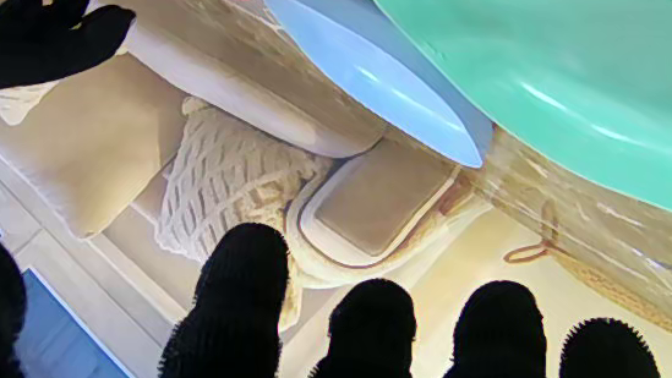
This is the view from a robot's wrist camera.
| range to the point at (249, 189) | 69 centimetres |
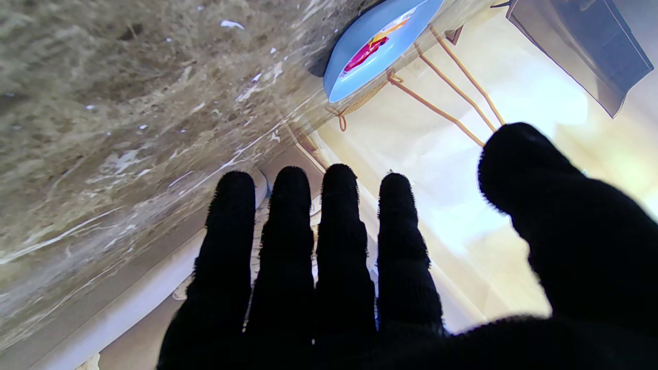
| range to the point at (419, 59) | 63 centimetres |
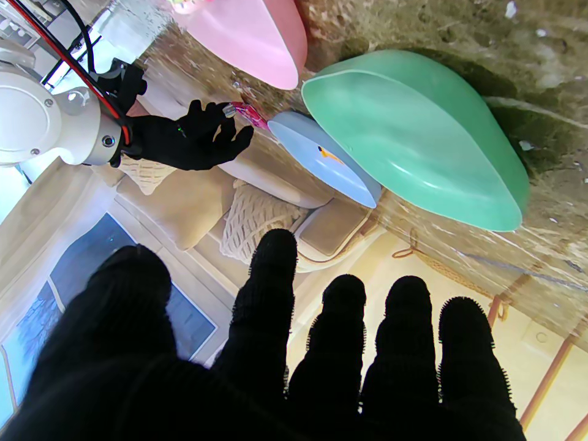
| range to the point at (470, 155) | 18 centimetres |
